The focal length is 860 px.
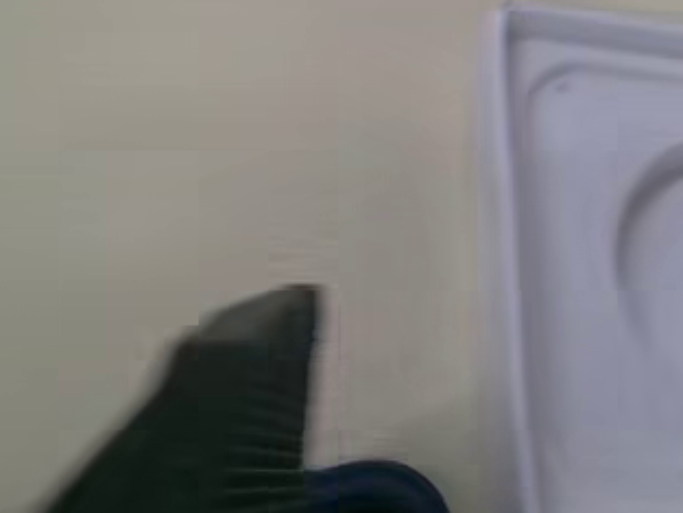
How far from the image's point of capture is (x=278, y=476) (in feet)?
0.274

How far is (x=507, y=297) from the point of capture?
131mm

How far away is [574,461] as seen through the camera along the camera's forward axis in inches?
4.78

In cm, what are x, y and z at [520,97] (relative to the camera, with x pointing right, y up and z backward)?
(3.2, 2.8, -15.0)

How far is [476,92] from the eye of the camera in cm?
14.9

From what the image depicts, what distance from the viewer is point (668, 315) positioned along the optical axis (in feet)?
0.439

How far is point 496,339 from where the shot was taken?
5.07 inches

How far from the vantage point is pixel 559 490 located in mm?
119

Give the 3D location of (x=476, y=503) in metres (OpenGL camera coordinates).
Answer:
(0.019, -0.034, -0.118)

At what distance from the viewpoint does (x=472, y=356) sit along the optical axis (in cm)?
12.8

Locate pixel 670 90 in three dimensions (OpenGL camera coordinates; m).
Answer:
(0.062, 0.031, -0.155)

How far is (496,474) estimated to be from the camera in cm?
11.9
